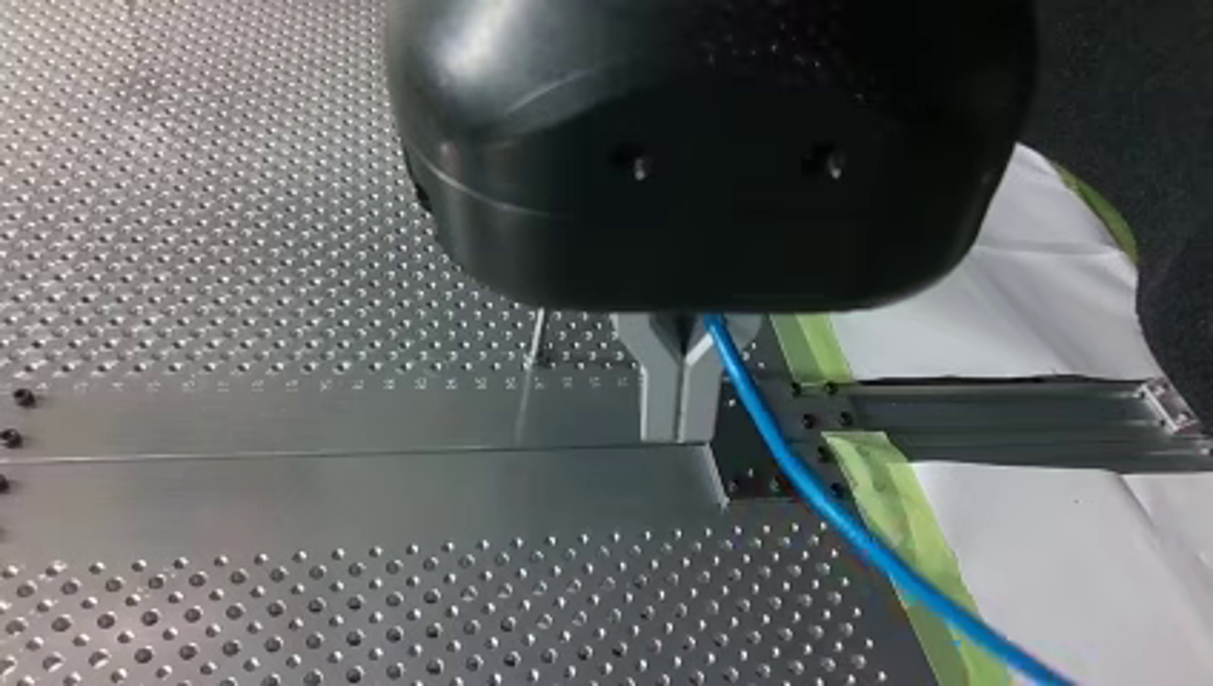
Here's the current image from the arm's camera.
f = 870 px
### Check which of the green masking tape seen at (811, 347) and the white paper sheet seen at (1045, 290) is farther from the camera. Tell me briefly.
The white paper sheet, I'd say.

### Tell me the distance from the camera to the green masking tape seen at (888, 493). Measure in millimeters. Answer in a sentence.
I'd say 590 mm.

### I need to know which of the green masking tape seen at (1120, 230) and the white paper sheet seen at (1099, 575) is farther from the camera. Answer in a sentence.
The green masking tape lies farther out.

